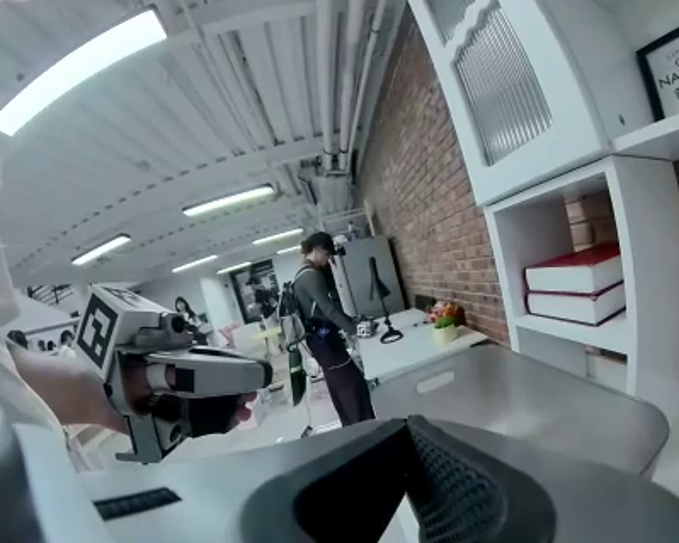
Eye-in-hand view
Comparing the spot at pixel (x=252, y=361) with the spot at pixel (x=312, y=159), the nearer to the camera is the spot at pixel (x=252, y=361).
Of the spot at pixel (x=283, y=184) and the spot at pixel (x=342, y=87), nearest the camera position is the spot at pixel (x=342, y=87).
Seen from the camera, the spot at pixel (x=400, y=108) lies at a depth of 1.52 meters.
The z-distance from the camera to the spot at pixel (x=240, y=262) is 4.64 meters.
